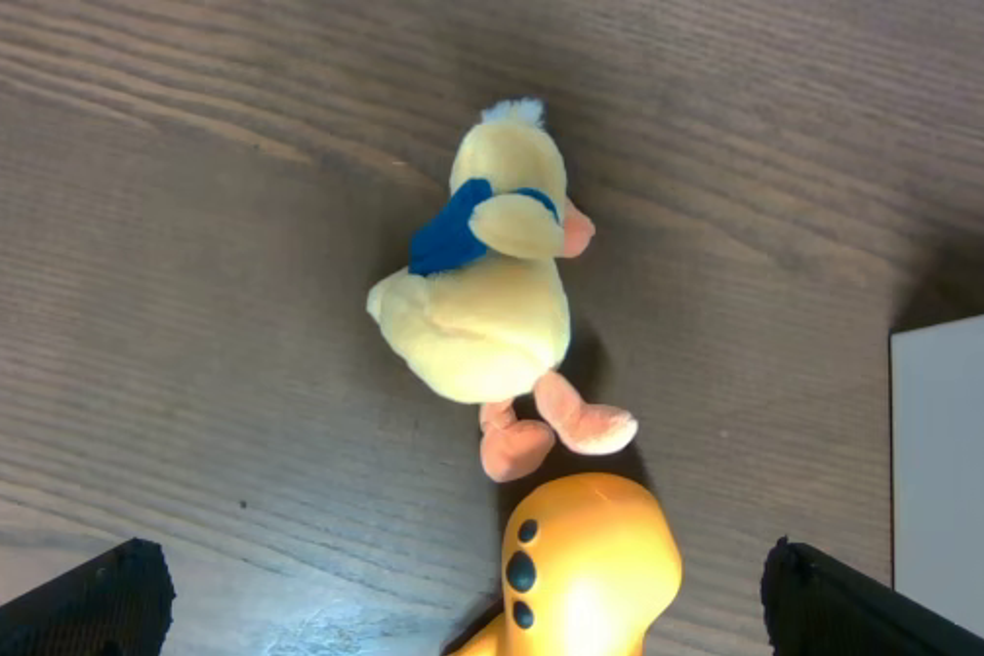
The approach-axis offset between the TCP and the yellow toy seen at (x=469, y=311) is 5.3in.
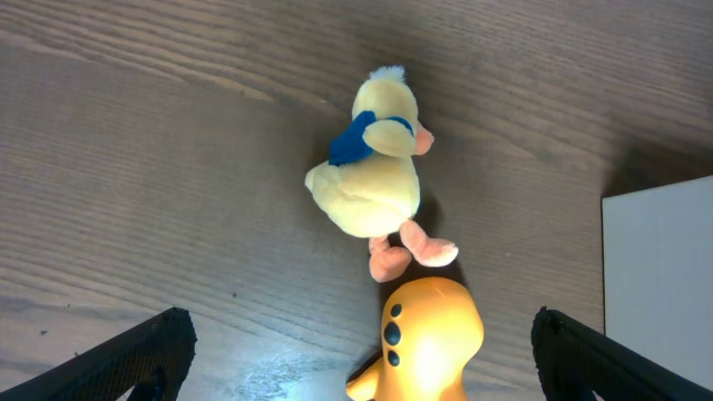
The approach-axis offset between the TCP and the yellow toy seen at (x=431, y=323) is 3.7in.
